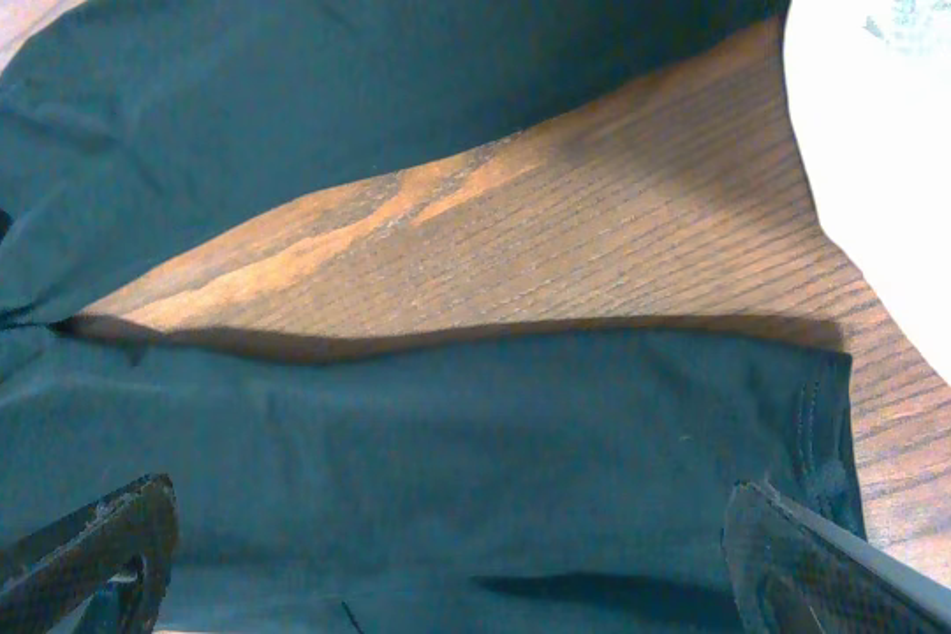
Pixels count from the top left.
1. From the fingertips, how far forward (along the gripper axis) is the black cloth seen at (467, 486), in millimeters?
approx. 109 mm
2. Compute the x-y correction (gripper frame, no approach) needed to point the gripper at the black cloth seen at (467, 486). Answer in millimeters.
right 7 mm, down 87 mm
